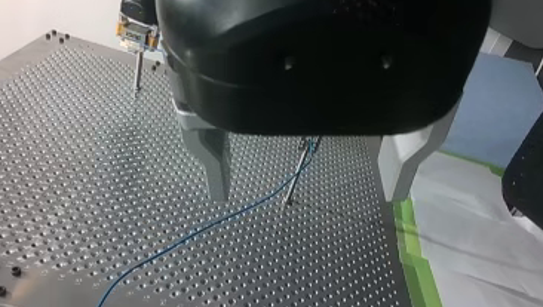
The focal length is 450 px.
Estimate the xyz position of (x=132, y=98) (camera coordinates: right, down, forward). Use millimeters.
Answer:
(-276, -109, 904)

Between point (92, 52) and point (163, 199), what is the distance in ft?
1.673

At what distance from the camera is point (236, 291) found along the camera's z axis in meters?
0.570

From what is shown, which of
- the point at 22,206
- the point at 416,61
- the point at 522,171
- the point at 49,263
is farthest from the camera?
the point at 522,171

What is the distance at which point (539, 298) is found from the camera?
740 millimetres

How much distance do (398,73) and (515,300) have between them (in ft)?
2.524

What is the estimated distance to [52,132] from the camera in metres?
0.740

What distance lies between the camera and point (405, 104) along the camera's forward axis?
0.094 meters

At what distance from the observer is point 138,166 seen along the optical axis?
728mm

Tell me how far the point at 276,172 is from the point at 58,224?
0.379 m

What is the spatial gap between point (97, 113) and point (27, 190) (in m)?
0.242

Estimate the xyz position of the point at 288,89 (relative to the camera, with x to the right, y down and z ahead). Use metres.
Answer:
(0.003, -0.012, 0.089)

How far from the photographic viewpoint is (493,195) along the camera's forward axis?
101.3cm

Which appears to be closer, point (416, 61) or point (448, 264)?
point (416, 61)

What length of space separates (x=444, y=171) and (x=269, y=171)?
1.468ft

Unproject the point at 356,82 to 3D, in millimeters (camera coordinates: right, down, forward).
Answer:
(17, -14, 88)

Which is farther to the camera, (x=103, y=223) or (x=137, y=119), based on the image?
(x=137, y=119)

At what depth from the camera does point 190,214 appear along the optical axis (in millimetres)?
667

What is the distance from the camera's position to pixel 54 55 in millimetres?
964

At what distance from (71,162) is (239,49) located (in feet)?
2.233

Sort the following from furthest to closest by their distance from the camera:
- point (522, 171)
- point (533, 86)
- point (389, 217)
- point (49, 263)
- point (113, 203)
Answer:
point (533, 86) → point (522, 171) → point (389, 217) → point (113, 203) → point (49, 263)

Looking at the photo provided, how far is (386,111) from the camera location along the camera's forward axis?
95 millimetres
